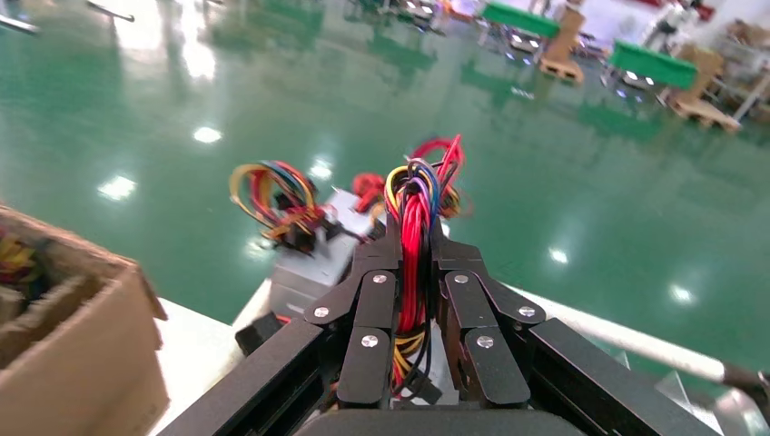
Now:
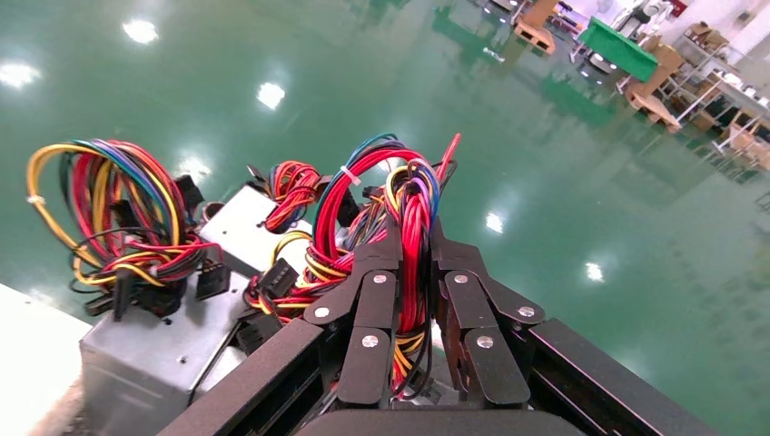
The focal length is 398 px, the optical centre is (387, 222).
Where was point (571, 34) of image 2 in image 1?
[599, 60]
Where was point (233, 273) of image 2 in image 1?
[343, 233]
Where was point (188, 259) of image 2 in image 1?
[320, 218]
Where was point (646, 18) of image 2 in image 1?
[673, 29]
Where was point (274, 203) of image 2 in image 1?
[358, 197]
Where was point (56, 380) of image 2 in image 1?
[217, 362]
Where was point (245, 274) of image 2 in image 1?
[350, 235]
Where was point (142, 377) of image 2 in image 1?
[304, 285]
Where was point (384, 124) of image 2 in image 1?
hidden
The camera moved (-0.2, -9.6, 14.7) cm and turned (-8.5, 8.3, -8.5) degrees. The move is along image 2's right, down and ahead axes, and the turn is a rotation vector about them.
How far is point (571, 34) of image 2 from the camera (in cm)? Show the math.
Same point in image 1: (599, 60)
Lens distortion: small
With the camera's turn undone = (599, 60) rotated by (8.5, -8.3, 8.5) degrees = (566, 31)
Parallax in x = 566 - 571 = -5 px, too small to triangulate
Estimated depth ≈ 584.3 cm
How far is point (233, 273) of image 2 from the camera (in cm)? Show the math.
Same point in image 1: (343, 233)
Lens distortion: small
With the camera's turn undone = (343, 233) rotated by (8.5, -8.3, 8.5) degrees = (286, 162)
Parallax in y = 162 - 273 = -111 px
Pixels from centre = 162 - 222 = -60 px
Depth = (focal length * move down - pixels from centre * move ahead) / parallax = (398 * (-9.6) - (-60) * 14.7) / (-111) = (-3820.8 - (-882)) / (-111) = -2938.8 / (-111) = 26.5 cm
